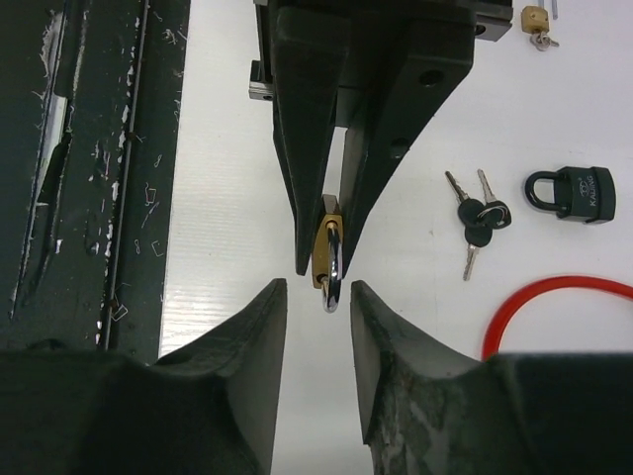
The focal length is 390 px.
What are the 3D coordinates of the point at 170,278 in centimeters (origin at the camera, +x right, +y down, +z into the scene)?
(-12.2, 3.0, 31.6)

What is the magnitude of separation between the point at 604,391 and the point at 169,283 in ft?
1.046

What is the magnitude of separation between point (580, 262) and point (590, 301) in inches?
1.57

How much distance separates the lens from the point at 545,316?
14.77 inches

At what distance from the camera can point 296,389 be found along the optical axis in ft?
1.044

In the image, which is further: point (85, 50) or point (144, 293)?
point (85, 50)

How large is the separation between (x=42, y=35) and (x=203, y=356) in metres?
0.387

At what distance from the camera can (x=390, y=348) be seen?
0.082 m

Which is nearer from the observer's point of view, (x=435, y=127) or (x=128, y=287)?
(x=128, y=287)

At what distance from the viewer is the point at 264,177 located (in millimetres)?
347

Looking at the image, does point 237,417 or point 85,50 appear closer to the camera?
point 237,417

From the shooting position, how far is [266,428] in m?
0.097

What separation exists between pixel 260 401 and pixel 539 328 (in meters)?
0.366

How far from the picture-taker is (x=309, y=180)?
0.155 meters

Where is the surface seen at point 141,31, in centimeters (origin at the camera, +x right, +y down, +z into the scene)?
(-16.5, -19.5, 35.4)

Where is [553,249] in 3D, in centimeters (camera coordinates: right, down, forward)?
(23.8, 0.8, 39.1)

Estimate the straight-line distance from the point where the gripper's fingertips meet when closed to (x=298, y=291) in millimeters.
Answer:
187

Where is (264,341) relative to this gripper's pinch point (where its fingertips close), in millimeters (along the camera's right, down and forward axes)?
(-13, 5, -56)

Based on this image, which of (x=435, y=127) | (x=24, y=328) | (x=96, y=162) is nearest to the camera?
(x=24, y=328)

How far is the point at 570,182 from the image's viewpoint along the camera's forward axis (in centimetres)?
38.4

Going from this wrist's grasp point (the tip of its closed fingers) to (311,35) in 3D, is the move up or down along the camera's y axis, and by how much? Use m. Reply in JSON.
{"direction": "up", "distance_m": 0.076}

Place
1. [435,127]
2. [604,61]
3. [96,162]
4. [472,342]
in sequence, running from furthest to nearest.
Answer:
1. [604,61]
2. [435,127]
3. [472,342]
4. [96,162]

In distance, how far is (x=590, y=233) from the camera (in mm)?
404

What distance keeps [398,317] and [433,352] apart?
0.085ft

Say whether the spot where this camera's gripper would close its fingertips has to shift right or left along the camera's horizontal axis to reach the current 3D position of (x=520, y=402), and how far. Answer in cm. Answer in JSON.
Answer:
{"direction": "right", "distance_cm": 1.7}

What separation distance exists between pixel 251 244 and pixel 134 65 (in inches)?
7.65

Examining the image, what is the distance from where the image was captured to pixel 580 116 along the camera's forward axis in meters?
0.431
